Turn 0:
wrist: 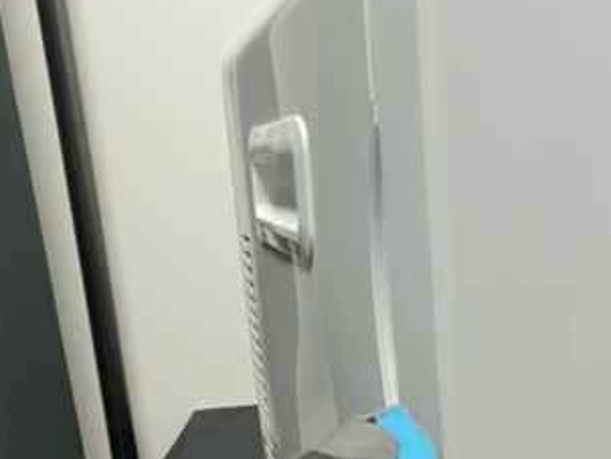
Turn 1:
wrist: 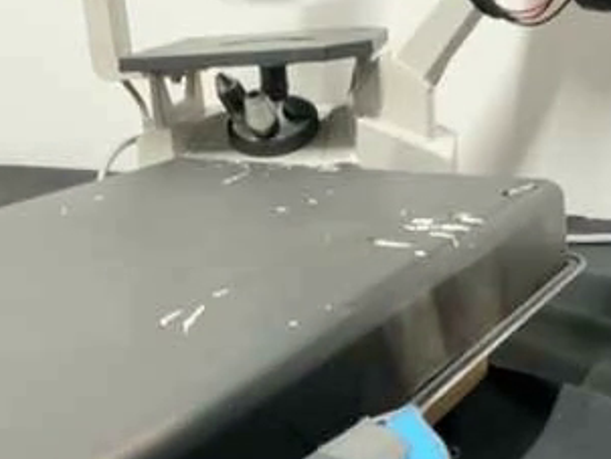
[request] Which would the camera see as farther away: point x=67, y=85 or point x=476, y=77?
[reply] point x=67, y=85
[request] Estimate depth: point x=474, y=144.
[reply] 33.5 inches
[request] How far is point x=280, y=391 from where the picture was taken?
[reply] 10.3 inches
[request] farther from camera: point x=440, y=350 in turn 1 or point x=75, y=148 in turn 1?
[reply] point x=75, y=148 in turn 1
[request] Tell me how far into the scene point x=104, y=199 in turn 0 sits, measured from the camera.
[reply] 38.4 inches
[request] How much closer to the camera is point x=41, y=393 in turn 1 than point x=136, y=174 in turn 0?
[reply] 28.3 inches
